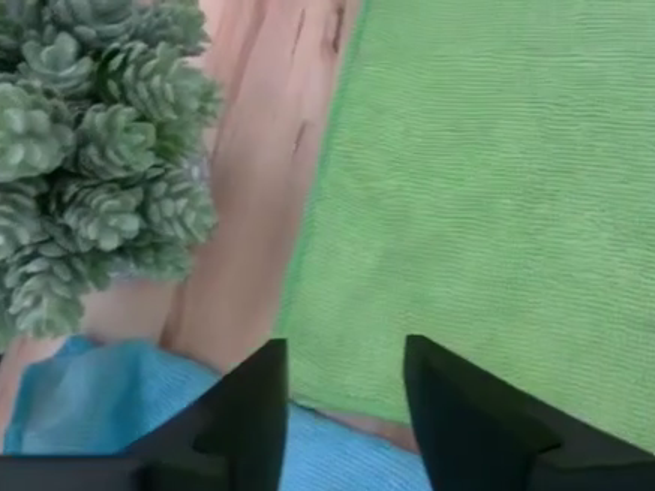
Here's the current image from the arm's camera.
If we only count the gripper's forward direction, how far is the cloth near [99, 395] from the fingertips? about 6.5 centimetres
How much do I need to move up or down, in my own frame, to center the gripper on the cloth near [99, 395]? 5.4 centimetres down
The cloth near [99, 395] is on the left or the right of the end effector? left
